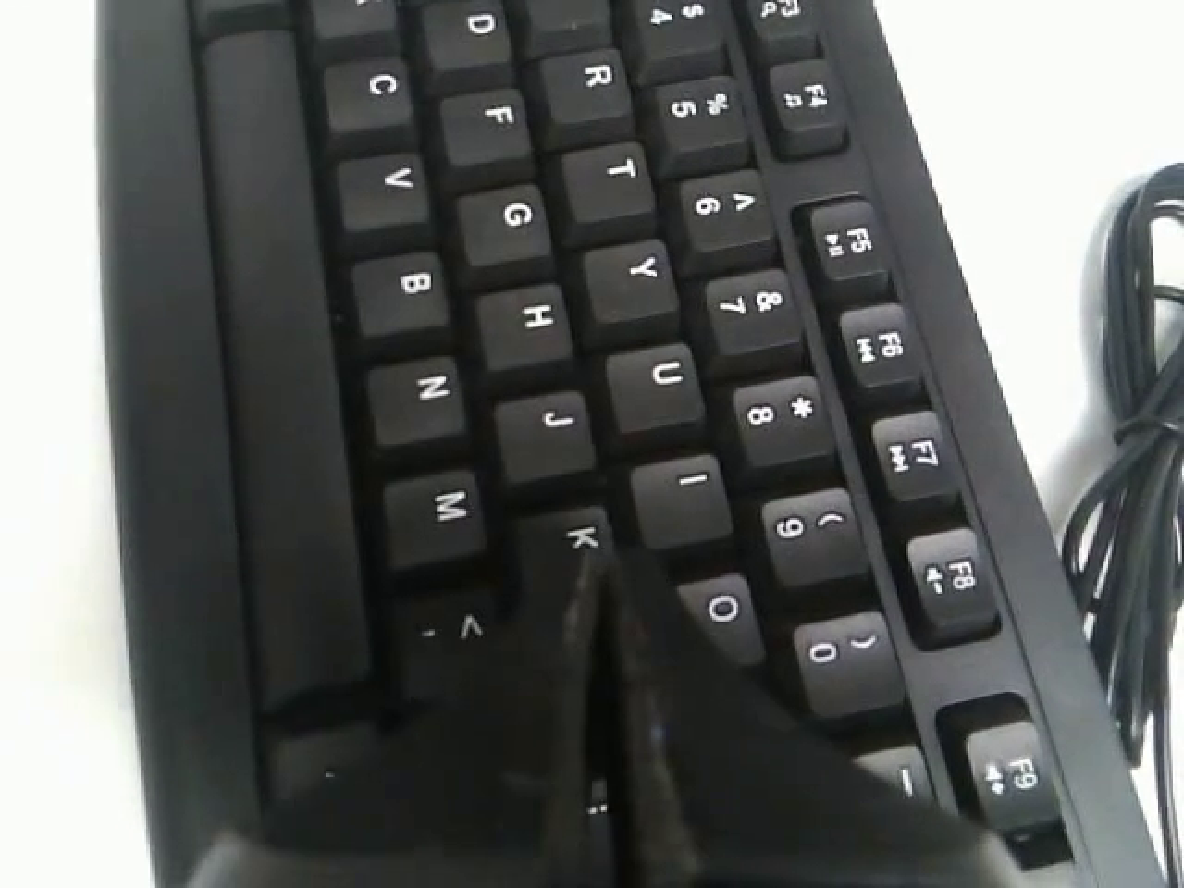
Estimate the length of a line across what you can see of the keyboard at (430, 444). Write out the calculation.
True size ~ 14.9 cm
Endpoints: (115, 444), (1016, 444)
Size in the image = 1016 - 115 = 901 px
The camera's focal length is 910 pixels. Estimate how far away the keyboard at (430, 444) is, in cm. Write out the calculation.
Distance = focal length * true size / size in the image = 910 * 14.9 / 901 = 15.0 cm
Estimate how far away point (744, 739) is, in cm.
7.1
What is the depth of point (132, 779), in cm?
14.8
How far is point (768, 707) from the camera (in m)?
0.077
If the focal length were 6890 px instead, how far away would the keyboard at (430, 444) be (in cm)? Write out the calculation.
Distance = focal length * true size / size in the image = 6890 * 14.9 / 901 = 113.9 cm
